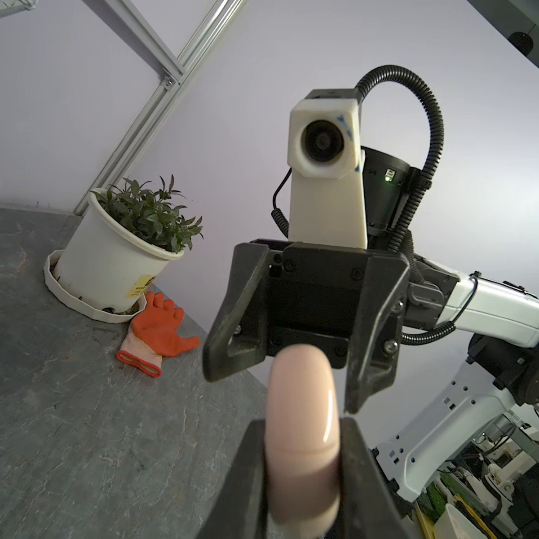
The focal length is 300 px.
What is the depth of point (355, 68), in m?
0.70
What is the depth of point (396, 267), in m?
0.15
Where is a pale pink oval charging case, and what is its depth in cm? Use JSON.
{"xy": [303, 421], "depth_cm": 7.6}
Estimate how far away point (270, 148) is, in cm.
73.0
